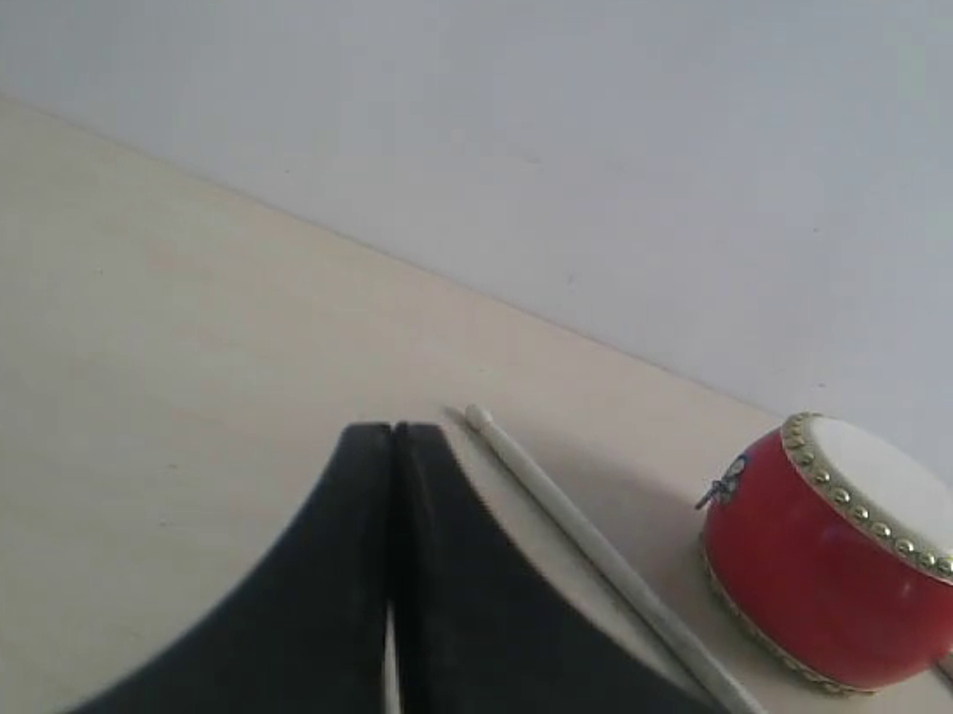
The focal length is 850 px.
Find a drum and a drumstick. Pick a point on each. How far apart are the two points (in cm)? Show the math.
Drum: at (826, 535), depth ≈ 44.3 cm
Drumstick: at (687, 648), depth ≈ 43.5 cm
Gap across the image ≈ 9.2 cm
Depth gap = 44.3 − 43.5 = 0.8 cm
Total distance = √(gap across the image² + depth gap²) = √(9.2² + 0.8²) = 9.2 cm
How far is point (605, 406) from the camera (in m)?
0.640
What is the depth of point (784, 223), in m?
0.689
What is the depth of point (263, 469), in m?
0.427
